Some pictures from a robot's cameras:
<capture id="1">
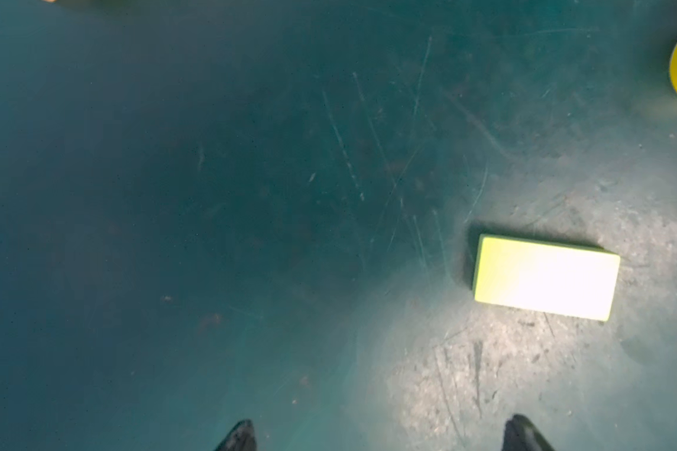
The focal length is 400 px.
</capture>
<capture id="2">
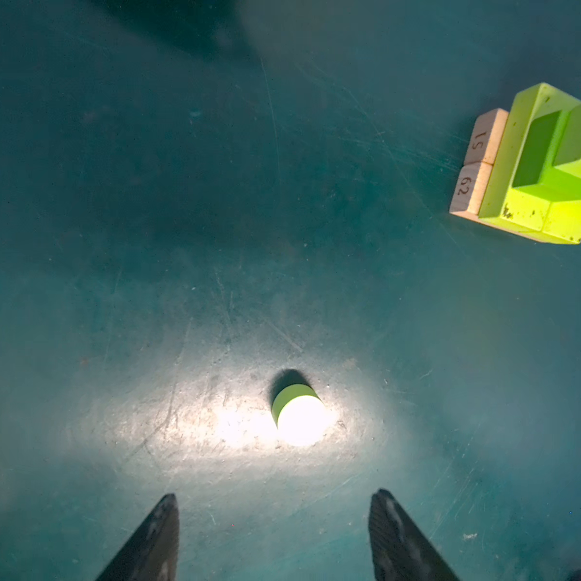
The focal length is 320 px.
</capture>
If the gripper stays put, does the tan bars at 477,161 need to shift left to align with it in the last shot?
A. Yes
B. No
A. Yes
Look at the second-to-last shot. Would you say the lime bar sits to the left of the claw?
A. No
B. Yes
A. No
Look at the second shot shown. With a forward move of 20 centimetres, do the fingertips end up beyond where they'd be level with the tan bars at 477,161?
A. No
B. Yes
B. Yes
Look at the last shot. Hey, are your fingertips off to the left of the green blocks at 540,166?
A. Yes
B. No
A. Yes
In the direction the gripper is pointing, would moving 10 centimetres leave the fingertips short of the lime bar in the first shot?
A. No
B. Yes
A. No
